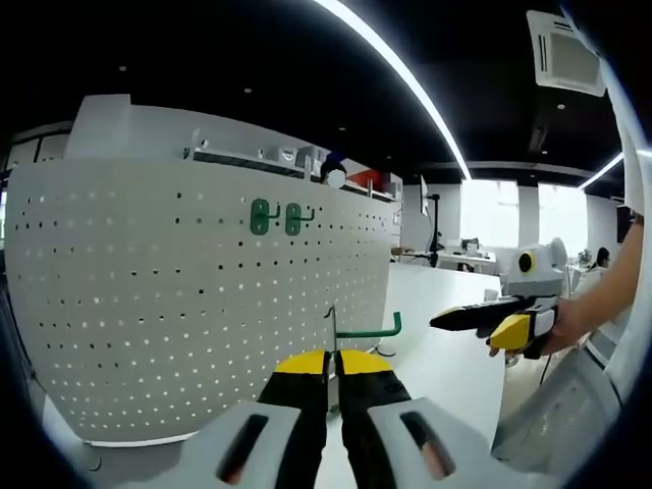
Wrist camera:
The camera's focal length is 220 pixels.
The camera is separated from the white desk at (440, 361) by 1.4ft.
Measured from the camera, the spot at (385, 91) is 7.2ft away.
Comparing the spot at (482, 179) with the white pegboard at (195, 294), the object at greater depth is the spot at (482, 179).
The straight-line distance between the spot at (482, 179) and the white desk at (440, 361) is 18.6ft.
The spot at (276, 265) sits 0.9ft from the camera.
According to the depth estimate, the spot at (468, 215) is 15.1ft from the camera.
